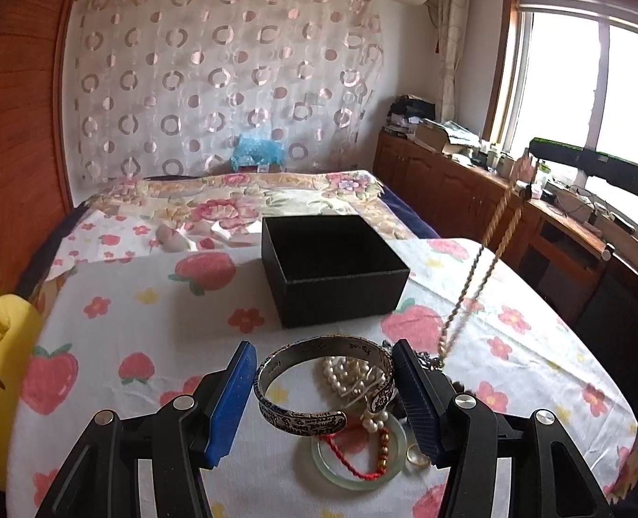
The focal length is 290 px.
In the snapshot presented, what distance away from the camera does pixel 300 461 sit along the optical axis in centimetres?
16.2

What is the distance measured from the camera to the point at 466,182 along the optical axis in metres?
1.47

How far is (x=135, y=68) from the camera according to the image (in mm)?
1306

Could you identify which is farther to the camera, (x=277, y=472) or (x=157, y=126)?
(x=157, y=126)

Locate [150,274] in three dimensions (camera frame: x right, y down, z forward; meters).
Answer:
(-0.204, 0.016, 0.305)

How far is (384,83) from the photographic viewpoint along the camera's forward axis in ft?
6.40

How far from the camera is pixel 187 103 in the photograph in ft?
5.26

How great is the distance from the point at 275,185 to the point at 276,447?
127.2cm

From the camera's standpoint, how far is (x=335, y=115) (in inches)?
78.09

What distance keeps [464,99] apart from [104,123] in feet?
8.62

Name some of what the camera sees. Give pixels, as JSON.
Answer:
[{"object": "silver bangle", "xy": [326, 388]}]

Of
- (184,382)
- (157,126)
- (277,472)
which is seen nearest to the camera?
(277,472)

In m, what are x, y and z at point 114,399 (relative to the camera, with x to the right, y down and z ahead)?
(-0.167, 0.111, 0.169)

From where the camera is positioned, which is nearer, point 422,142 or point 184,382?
point 184,382

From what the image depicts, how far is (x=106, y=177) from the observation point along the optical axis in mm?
1625

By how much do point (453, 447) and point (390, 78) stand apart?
97.51 inches

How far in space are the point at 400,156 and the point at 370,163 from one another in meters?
0.37

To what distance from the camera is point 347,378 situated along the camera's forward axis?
22.0 centimetres
